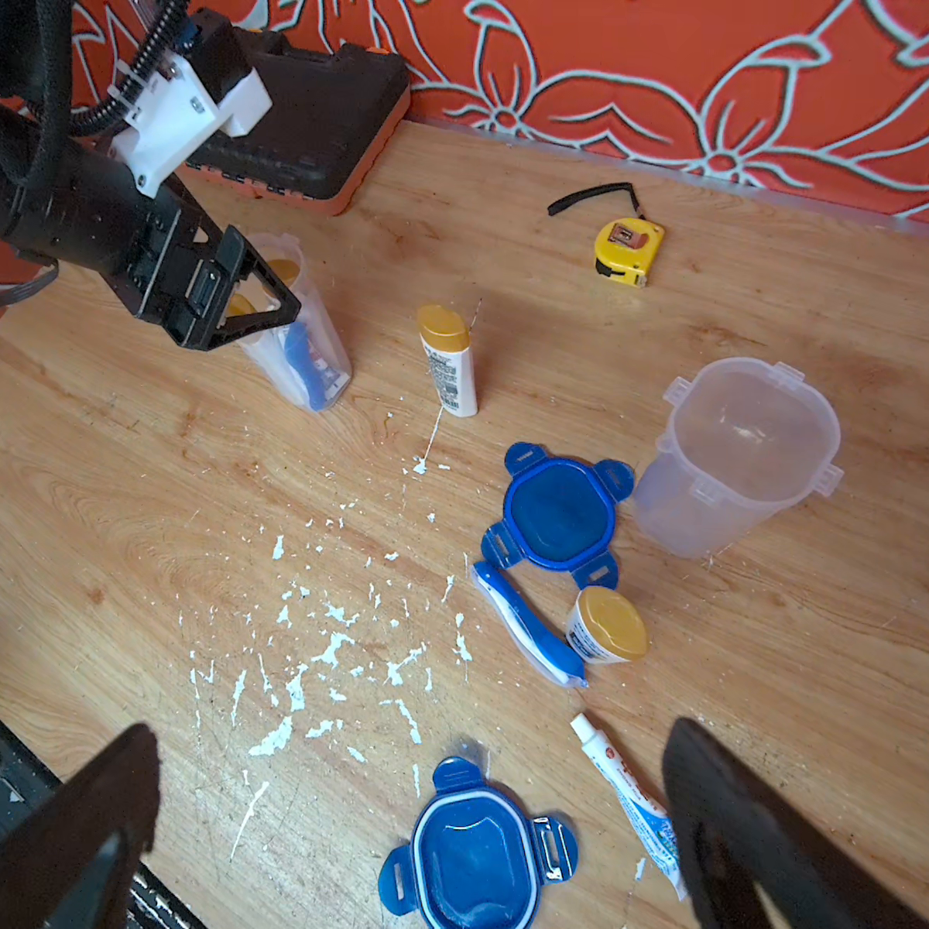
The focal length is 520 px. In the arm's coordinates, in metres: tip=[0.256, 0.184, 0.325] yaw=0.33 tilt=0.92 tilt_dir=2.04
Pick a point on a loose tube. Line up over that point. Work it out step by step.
Loose tube: pixel (628, 795)
Where the gripper would land: (496, 725)
Offset right in the picture ≈ 0.081 m
Offset up in the picture ≈ -0.036 m
Picture right, in the arm's axes = (cos(yaw), sin(yaw)) = (cos(0.33), sin(0.33)) = (0.946, 0.324)
Picture up, in the arm's axes = (-sin(yaw), cos(yaw)) = (-0.324, 0.946)
Move = offset right × picture right + offset up × picture up = 0.081 × (0.946, 0.324) + (-0.036) × (-0.324, 0.946) = (0.088, -0.008) m
Target = tip + move = (0.256, 0.184) + (0.088, -0.008) = (0.344, 0.176) m
Distance to move = √(0.088² + (-0.008)²) = 0.088 m
Lined up to begin with (within 0.02 m)? 0.088 ≥ 0.02, so no
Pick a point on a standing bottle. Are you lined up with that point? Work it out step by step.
Standing bottle: pixel (448, 361)
Where the gripper would land: (496, 725)
Offset right in the picture ≈ -0.016 m
Offset up in the picture ≈ 0.227 m
Picture right, in the arm's axes = (cos(yaw), sin(yaw)) = (cos(0.33), sin(0.33)) = (0.946, 0.324)
Picture up, in the arm's axes = (-sin(yaw), cos(yaw)) = (-0.324, 0.946)
Move = offset right × picture right + offset up × picture up = -0.016 × (0.946, 0.324) + 0.227 × (-0.324, 0.946) = (-0.089, 0.210) m
Target = tip + move = (0.256, 0.184) + (-0.089, 0.210) = (0.167, 0.394) m
Distance to move = √((-0.089)² + 0.210²) = 0.228 m
Lined up (within 0.02 m)? 0.228 ≥ 0.02, so no
